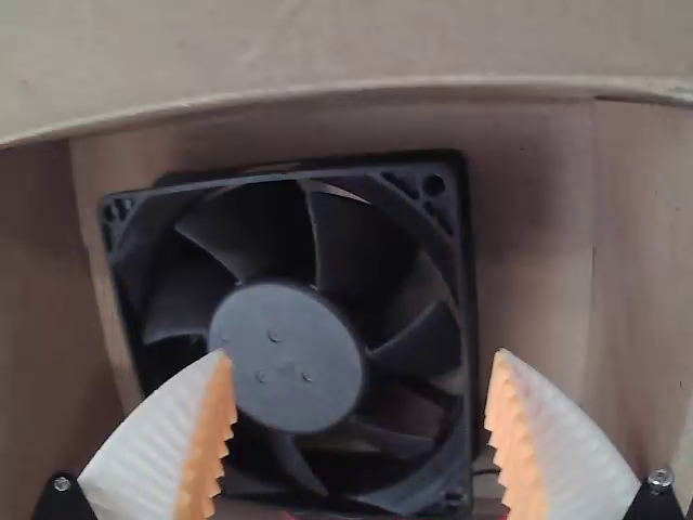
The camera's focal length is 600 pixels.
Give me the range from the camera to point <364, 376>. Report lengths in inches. 5.5 in
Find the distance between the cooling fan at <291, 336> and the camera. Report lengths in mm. 142 mm
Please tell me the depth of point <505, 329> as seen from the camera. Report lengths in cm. 15.9 cm
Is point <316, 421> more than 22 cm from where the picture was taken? nope
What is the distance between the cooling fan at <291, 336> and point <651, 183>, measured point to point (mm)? 90 mm
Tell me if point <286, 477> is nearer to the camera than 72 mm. nope
